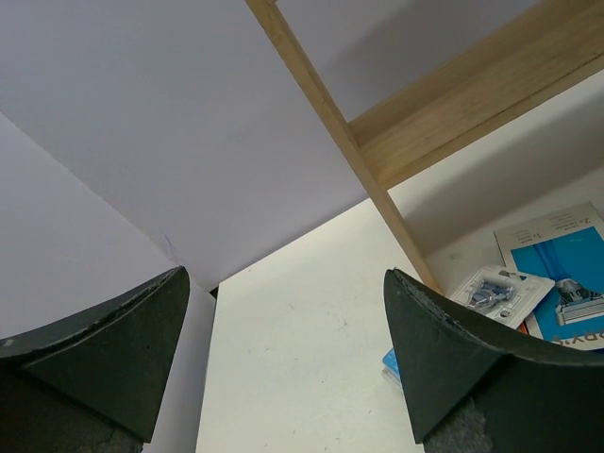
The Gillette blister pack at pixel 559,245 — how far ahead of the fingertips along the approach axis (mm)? 183
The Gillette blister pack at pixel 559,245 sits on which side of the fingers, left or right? right
